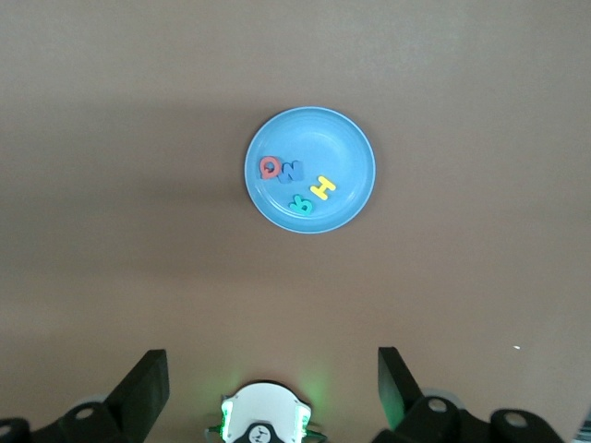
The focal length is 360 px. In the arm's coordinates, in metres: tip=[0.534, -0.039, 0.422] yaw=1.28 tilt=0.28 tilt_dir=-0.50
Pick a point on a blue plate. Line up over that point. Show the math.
Blue plate: pixel (310, 163)
Going straight down, the gripper lands at: (303, 158)
Error right in the picture ≈ 0.011 m
Error up in the picture ≈ -0.008 m
Picture right, in the arm's axes = (cos(yaw), sin(yaw)) = (cos(1.28), sin(1.28)) = (0.287, 0.958)
Picture up, in the arm's axes = (-sin(yaw), cos(yaw)) = (-0.958, 0.287)
Move = error right * picture right + error up * picture up = 0.011 * (0.287, 0.958) + (-0.008) * (-0.958, 0.287) = (0.011, 0.008) m
Target = tip + move = (0.534, -0.039) + (0.011, 0.008) = (0.545, -0.031) m
Distance to move = sqrt(0.011^2 + 0.008^2) = 0.014 m
Lined up before moving (within 0.02 m)? 0.014 < 0.02, so yes
